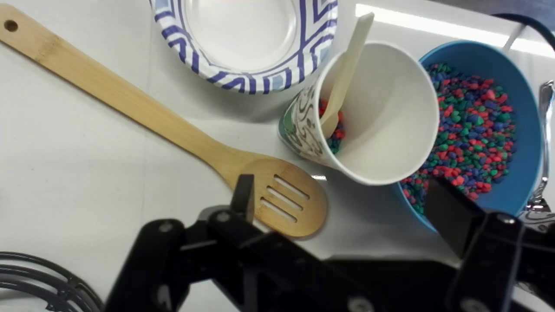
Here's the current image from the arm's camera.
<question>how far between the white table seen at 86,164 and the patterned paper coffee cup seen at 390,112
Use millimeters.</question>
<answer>234 millimeters</answer>
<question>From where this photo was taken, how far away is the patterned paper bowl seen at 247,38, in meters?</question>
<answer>0.279 meters</answer>
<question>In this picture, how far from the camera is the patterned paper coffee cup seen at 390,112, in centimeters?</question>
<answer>23.9 centimeters</answer>
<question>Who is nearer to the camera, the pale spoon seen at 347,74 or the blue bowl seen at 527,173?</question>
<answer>the pale spoon</answer>
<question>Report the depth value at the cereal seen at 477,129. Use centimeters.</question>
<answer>31.0 centimeters</answer>
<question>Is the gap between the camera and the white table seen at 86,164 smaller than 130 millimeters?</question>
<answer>no</answer>
